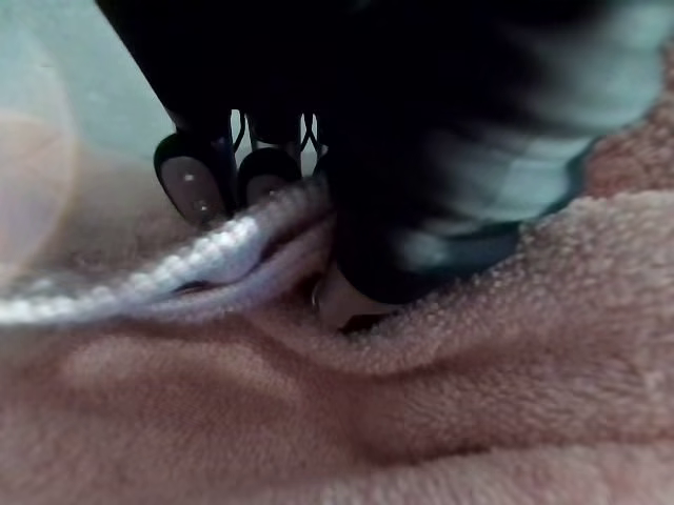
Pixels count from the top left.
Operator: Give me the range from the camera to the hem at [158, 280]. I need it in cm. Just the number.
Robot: 8.7
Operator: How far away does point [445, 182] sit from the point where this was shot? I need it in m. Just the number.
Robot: 0.048
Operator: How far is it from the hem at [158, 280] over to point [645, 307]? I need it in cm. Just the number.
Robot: 12.3
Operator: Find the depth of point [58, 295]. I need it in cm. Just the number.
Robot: 9.2
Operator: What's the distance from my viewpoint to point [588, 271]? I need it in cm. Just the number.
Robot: 7.7
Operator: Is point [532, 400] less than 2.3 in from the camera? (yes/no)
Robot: No
